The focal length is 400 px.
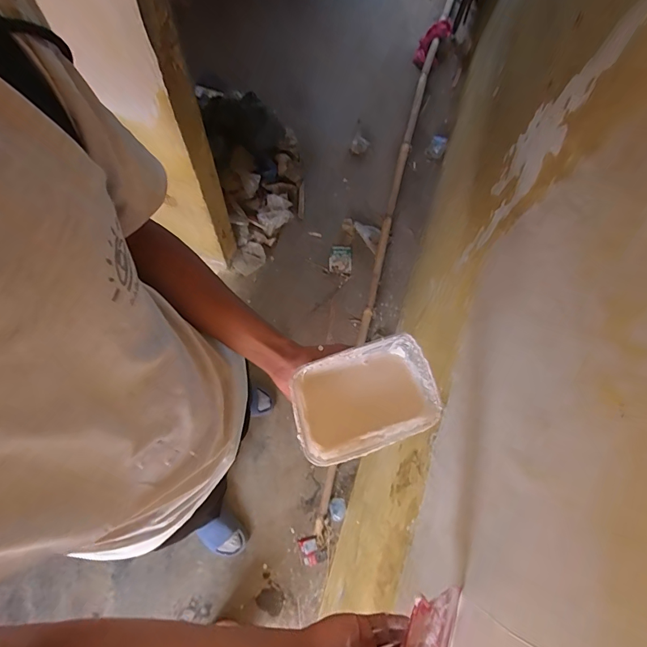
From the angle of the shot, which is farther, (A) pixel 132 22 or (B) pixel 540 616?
(A) pixel 132 22

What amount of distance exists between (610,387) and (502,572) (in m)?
0.237

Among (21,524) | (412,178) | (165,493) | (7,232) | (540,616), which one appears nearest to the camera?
(7,232)

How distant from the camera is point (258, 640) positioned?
0.405 meters

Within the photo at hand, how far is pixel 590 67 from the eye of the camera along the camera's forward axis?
57.7 centimetres

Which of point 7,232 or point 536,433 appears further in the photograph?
point 536,433

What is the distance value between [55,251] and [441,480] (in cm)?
66.1

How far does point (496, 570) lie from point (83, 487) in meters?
0.432

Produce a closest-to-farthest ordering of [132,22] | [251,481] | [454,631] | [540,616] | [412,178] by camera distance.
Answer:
1. [540,616]
2. [454,631]
3. [132,22]
4. [251,481]
5. [412,178]

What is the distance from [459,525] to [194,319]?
467 mm

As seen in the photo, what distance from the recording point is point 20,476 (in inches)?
9.08

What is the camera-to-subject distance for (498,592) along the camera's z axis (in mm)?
430

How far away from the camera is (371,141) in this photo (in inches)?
69.82

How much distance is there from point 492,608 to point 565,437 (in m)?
0.204

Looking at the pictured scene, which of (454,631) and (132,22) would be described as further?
(132,22)

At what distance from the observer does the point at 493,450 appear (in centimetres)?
53.8

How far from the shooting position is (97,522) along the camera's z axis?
0.331m

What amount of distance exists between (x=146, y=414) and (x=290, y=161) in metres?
1.518

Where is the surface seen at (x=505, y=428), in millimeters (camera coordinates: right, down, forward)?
(240, 139, 527)

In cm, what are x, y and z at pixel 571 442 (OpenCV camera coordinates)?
(24.8, 11.9, 39.8)

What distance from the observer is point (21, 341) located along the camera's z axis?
0.212 m

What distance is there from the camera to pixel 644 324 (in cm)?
35.6

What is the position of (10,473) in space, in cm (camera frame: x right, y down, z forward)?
(-17.4, 8.3, 22.3)
